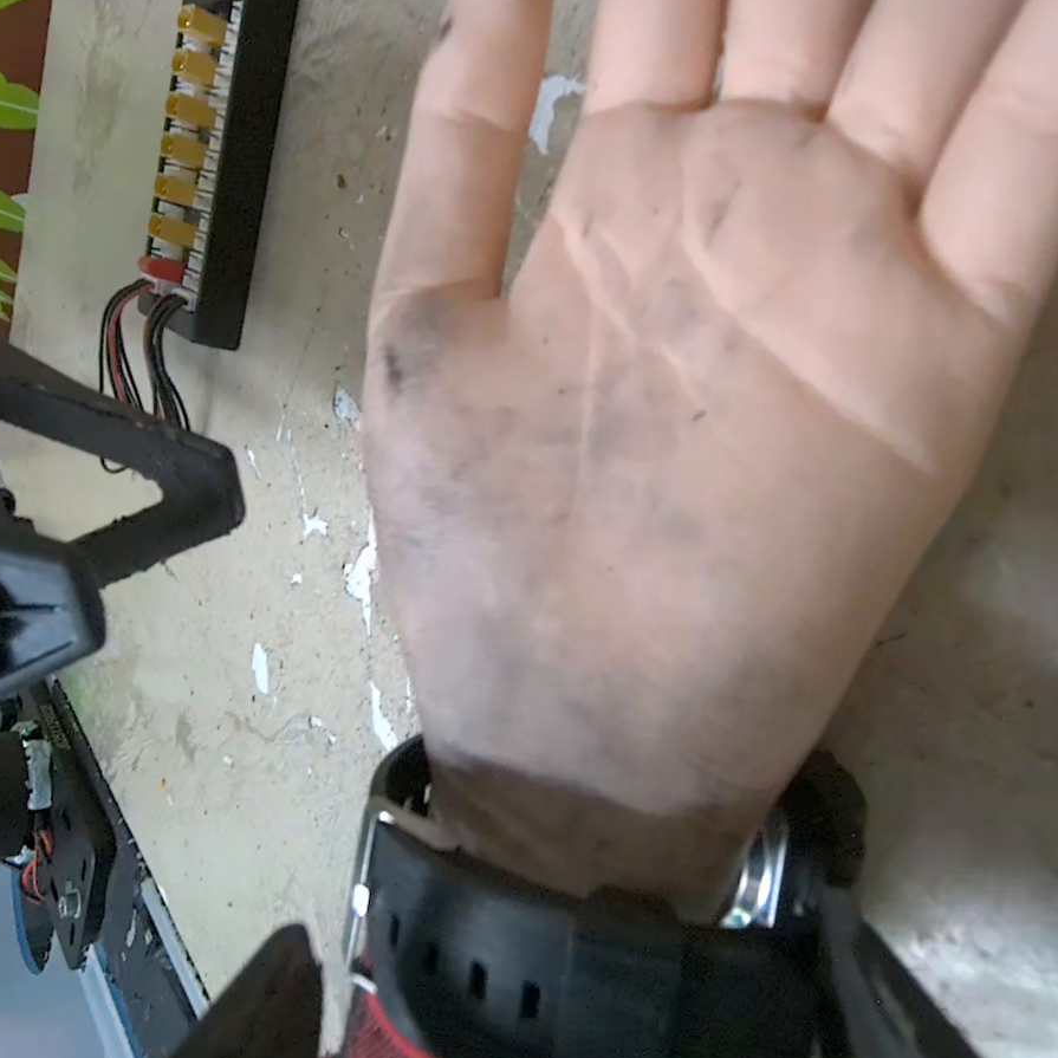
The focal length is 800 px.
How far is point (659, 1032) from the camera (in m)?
0.084
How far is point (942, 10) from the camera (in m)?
0.096
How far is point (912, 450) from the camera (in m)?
0.095
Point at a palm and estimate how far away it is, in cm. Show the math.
Location: (681, 440)
Opposite edges: (415, 115), (1009, 374)
Apparent size = sqrt((1009 - 415)^2 + (374 - 115)^2) = 648 px
Physical size ≈ 8.9 cm
Depth = focal length * physical size / apparent size = 800 * 8.9 / 648 = 11.0 cm
